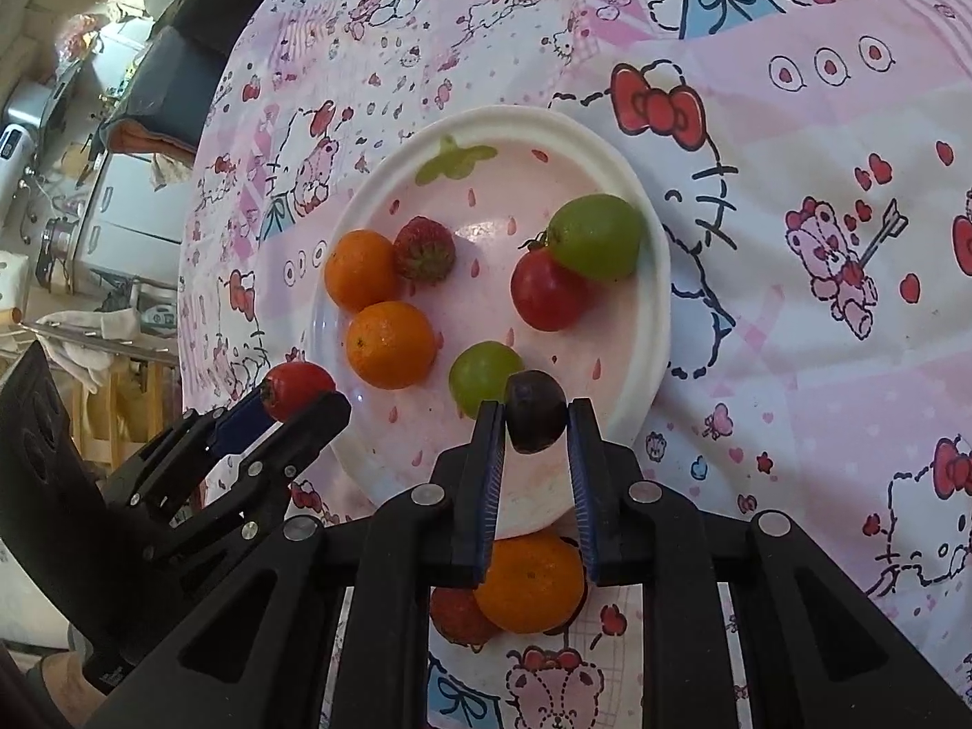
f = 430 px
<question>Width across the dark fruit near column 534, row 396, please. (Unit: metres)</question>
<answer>The dark fruit near column 534, row 396: about 0.017 m.</answer>
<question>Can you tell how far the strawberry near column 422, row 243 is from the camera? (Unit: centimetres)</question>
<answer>About 19.5 cm from the camera.</answer>
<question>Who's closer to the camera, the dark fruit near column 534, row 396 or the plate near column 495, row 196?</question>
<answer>The dark fruit, I think.</answer>
